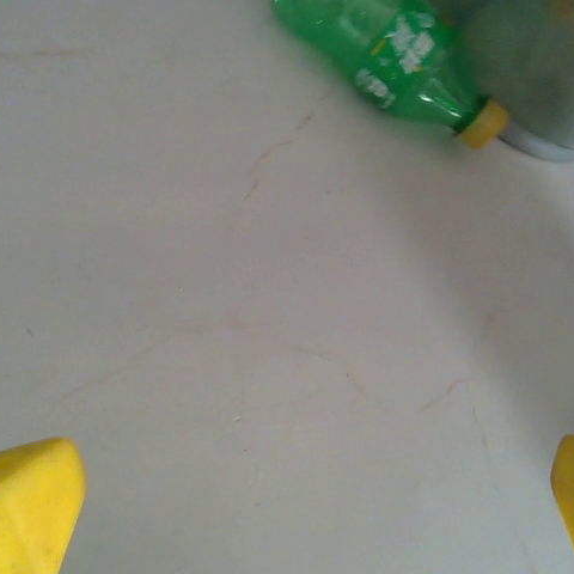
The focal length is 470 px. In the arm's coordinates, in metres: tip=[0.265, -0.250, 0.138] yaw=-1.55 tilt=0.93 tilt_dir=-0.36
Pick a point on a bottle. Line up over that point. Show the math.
Bottle: pixel (392, 47)
Where the gripper would land: (190, 471)
Error right in the picture ≈ 0.084 m
Error up in the picture ≈ 0.224 m
Picture right, in the arm's axes = (cos(yaw), sin(yaw)) = (cos(-1.55), sin(-1.55)) = (0.021, -1.000)
Picture up, in the arm's axes = (-sin(yaw), cos(yaw)) = (1.000, 0.021)
Move = error right · picture right + error up · picture up = 0.084 · (0.021, -1.000) + 0.224 · (1.000, 0.021) = (0.226, -0.079) m
Goal = tip + move = (0.265, -0.250) + (0.226, -0.079) = (0.491, -0.329) m
Length of the move = √(0.226² + (-0.079)²) = 0.239 m
Lined up before the move (within 0.02 m)? 0.239 ≥ 0.02, so no
